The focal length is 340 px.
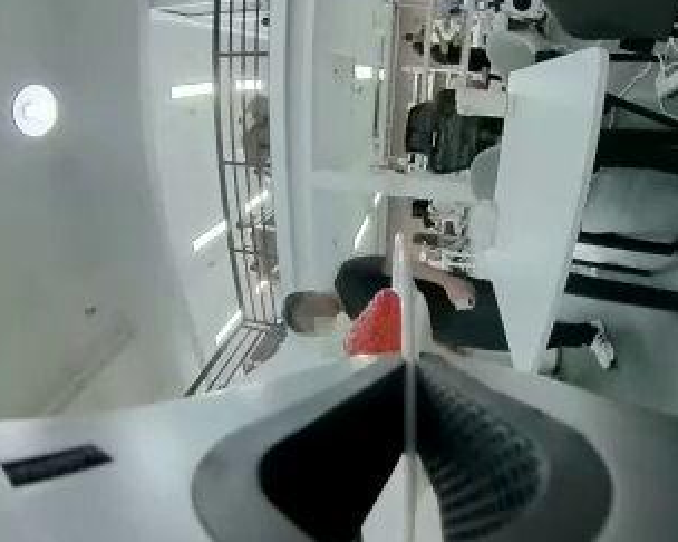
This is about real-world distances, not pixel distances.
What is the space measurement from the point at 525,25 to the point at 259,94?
331.4 cm

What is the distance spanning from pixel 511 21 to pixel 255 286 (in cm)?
525.5

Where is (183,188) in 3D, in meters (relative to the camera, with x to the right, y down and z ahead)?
(-2.918, -1.417, 6.073)

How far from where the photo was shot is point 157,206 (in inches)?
206.81

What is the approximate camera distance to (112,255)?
4908mm

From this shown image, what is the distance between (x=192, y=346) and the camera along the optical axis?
6805 mm

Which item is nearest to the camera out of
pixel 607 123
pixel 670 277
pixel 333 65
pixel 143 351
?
pixel 670 277

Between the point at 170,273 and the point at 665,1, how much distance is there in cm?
667.5

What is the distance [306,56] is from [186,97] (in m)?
3.348

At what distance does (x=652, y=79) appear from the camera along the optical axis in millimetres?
972

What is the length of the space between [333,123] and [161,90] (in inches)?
121.84

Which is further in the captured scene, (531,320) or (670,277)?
(670,277)

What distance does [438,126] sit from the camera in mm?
1674

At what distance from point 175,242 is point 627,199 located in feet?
21.382

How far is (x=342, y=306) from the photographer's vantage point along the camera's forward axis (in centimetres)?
181.3

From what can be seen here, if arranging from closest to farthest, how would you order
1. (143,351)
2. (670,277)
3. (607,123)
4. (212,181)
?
1. (670,277)
2. (607,123)
3. (143,351)
4. (212,181)

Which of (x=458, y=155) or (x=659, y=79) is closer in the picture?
(x=659, y=79)

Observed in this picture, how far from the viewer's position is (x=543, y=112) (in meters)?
0.624

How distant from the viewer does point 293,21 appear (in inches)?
122.20

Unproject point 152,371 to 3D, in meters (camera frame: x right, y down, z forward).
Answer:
(-3.399, 1.905, 6.122)

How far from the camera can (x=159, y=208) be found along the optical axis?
528.8cm

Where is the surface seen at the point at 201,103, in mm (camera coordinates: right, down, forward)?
(-2759, -3054, 5909)

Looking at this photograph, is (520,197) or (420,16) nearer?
(520,197)
